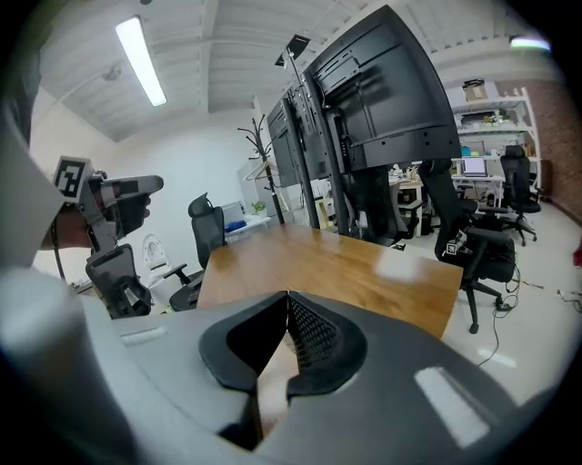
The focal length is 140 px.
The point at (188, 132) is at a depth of 1.64 metres.
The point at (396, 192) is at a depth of 0.79 metres.
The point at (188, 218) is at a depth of 1.81 metres.
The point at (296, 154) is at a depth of 0.64 metres.
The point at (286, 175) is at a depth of 0.97 metres.
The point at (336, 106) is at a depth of 0.46 metres.
